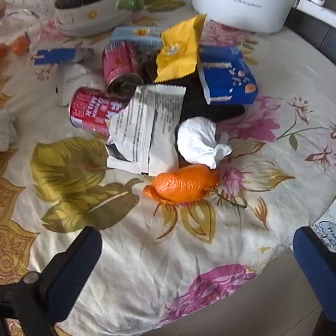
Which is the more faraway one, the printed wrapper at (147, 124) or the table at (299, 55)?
table
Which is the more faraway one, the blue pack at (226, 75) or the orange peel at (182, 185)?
blue pack
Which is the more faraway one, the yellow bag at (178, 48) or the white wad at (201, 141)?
yellow bag
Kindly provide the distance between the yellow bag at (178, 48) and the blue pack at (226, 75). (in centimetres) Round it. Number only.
9
